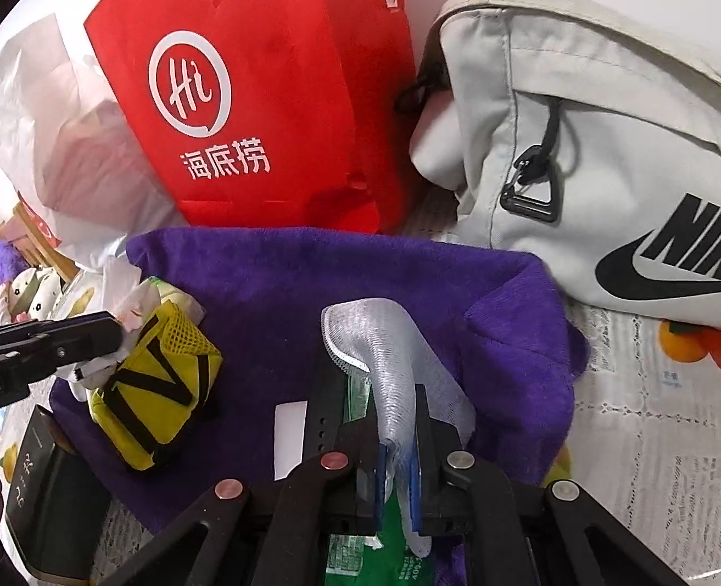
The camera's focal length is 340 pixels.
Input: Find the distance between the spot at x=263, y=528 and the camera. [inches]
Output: About 2.5 in from the camera.
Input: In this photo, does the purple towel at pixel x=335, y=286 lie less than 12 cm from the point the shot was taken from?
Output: No
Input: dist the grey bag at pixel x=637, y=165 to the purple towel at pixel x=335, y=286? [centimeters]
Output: Roughly 19.6 cm.
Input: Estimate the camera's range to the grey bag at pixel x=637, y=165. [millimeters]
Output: The depth is 109 mm.
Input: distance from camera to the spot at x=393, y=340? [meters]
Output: I'd estimate 0.119 m.
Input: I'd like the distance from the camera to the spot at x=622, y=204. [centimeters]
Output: I'd say 12.2 cm.
